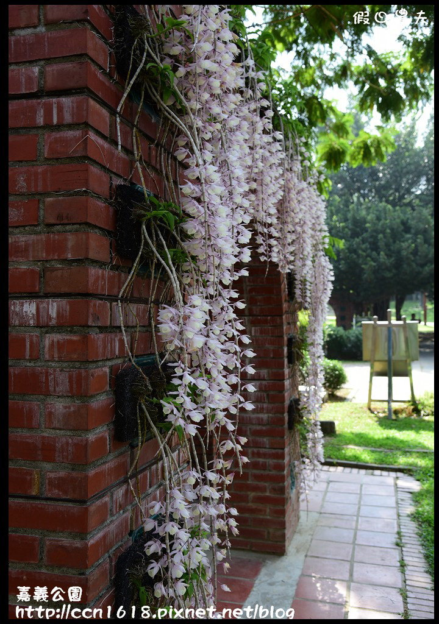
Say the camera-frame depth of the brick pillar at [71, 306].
about 4 ft
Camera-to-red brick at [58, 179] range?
about 4 ft
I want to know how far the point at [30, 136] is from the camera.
about 4 ft
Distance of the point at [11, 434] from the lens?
about 4 ft
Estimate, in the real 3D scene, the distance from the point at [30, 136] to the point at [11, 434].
about 2 ft
